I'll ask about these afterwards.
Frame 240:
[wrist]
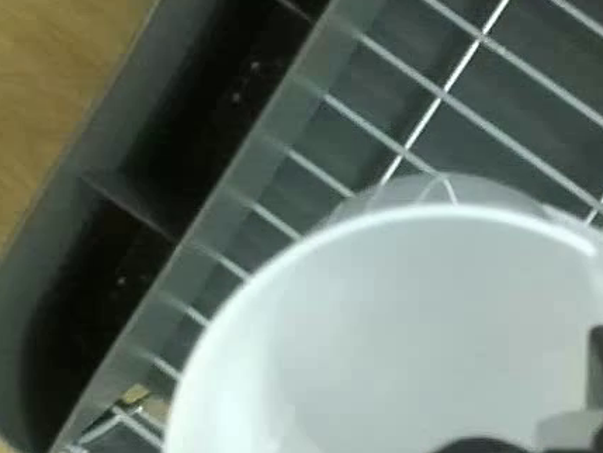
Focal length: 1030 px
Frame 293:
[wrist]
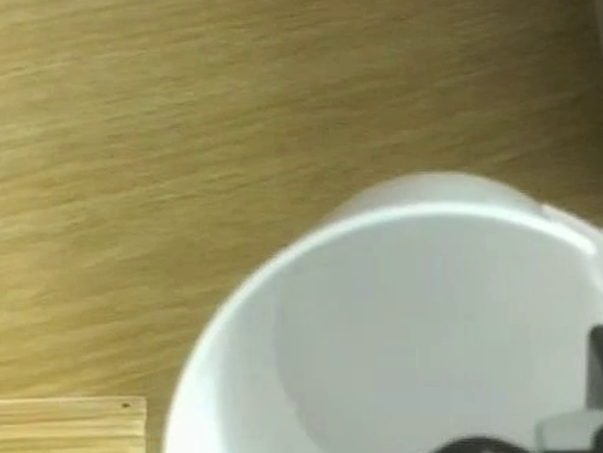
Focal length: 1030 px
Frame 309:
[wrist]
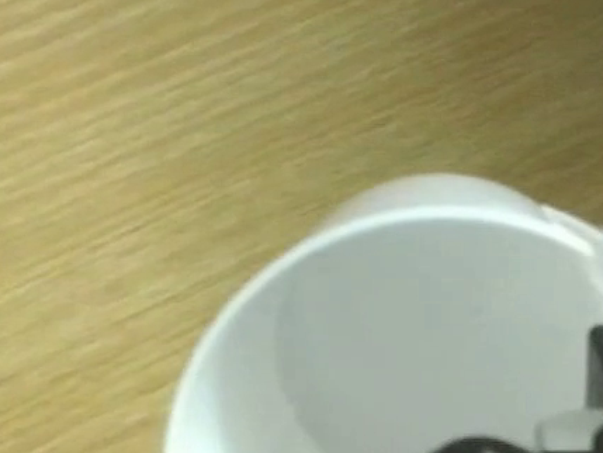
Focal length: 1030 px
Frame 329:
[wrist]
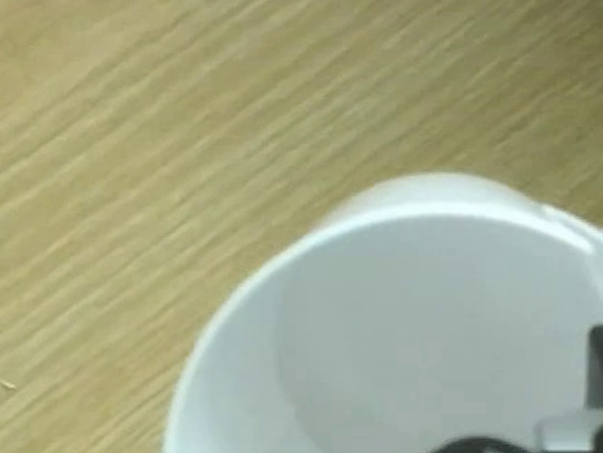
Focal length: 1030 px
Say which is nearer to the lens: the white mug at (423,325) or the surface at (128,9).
white mug at (423,325)
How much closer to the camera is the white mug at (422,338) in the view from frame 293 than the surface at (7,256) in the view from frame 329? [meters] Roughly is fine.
0.08
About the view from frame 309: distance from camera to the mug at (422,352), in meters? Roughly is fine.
0.19
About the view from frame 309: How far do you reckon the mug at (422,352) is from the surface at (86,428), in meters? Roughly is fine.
0.18
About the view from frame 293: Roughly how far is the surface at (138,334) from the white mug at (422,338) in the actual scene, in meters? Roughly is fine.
0.25
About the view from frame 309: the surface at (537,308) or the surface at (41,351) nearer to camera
surface at (537,308)
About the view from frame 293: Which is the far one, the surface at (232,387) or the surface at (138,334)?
surface at (138,334)
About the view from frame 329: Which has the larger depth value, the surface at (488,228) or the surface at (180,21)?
surface at (180,21)
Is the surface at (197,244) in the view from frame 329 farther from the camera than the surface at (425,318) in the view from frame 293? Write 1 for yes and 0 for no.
1
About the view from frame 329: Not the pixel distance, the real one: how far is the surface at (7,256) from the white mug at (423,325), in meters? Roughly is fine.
0.13
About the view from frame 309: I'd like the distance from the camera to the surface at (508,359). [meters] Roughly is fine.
0.19
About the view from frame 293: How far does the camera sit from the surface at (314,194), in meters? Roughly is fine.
0.41
